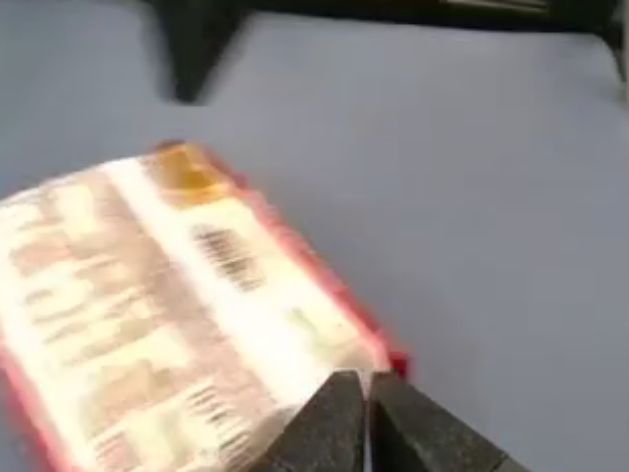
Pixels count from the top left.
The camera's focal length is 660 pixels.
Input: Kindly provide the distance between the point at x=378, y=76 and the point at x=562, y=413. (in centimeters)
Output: 22.2 centimeters
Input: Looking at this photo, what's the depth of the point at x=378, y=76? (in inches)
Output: 15.0 inches
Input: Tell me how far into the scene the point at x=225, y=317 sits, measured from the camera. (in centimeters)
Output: 18.6 centimeters
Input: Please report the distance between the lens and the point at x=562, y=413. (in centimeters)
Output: 22.7 centimeters
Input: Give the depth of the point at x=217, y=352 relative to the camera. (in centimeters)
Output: 17.8 centimeters
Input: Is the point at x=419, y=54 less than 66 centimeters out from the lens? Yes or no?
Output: Yes
